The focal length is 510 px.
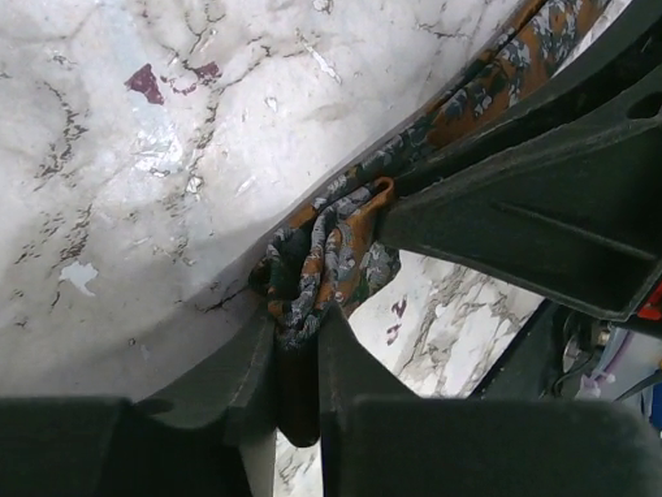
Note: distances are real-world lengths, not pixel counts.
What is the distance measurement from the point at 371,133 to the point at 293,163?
0.037 m

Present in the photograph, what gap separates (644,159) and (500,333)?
0.581ft

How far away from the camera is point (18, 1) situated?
95 millimetres

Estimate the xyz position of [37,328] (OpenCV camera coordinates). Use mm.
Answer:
(-64, 18, 110)

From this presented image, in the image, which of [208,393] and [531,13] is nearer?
[208,393]

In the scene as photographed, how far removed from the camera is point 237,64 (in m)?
0.132

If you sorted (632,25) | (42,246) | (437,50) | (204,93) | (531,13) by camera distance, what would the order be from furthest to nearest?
1. (531,13)
2. (437,50)
3. (632,25)
4. (204,93)
5. (42,246)

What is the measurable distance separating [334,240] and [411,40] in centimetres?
8.3

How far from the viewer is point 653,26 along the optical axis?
0.475ft

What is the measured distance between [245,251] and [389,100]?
0.077 meters

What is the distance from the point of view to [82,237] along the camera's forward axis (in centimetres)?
11.3

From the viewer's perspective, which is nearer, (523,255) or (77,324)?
(77,324)

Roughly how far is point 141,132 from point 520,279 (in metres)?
0.121

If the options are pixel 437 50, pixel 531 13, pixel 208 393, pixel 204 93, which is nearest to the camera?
pixel 208 393

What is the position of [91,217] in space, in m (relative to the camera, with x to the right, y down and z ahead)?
(-0.054, -0.007, 0.113)

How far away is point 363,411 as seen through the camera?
33 mm

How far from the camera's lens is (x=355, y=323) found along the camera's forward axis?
0.636 ft

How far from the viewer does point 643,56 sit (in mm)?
149

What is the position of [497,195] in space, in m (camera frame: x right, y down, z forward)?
(0.049, -0.016, 0.151)

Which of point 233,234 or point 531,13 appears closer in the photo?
point 233,234

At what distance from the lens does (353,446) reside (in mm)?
32

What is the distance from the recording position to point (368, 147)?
6.99 inches

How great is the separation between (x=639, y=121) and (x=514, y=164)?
0.032 m
